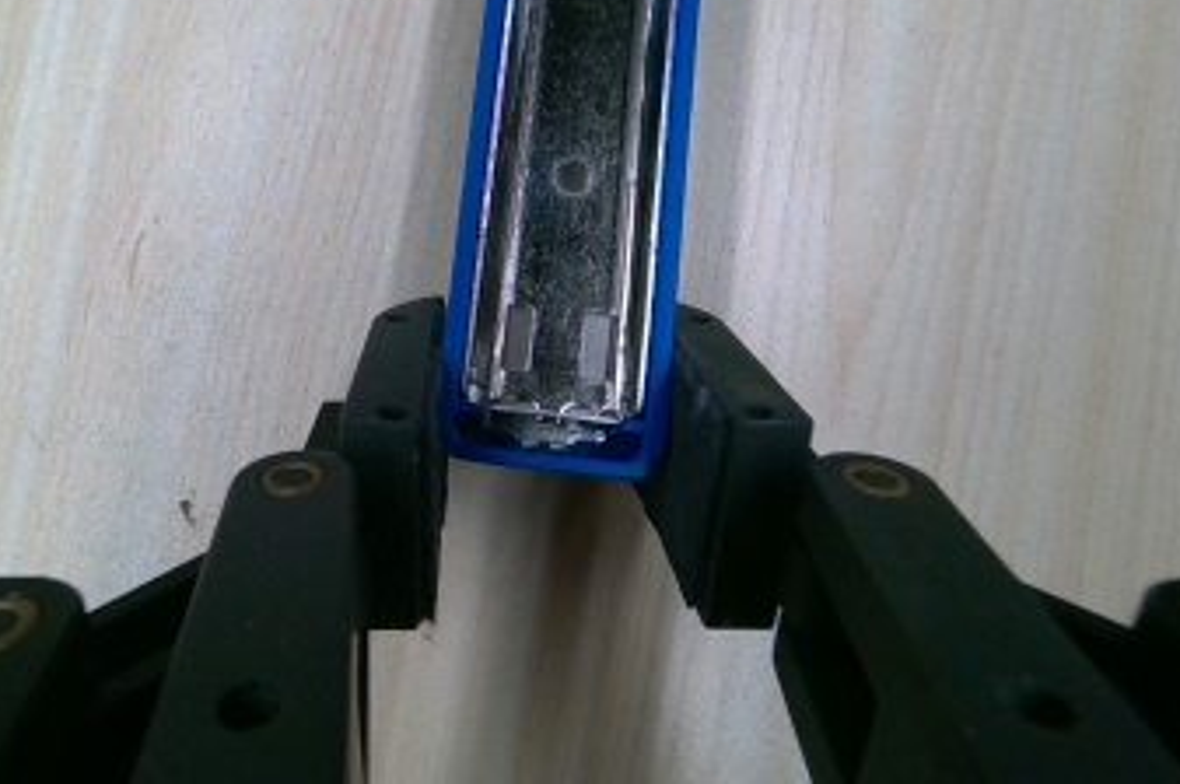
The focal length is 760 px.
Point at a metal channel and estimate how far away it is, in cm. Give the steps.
Pixel: (575, 162)
Edge pixels: (489, 186), (657, 200)
Apparent span = √((657 - 489)² + (200 - 186)²) = 169 px
Real span ≈ 2.0 cm
Depth = focal length · real span / apparent span = 760 · 2.0 / 169 = 9.0 cm
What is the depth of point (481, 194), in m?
0.09
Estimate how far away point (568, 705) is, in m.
0.11
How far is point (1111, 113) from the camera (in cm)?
12.1
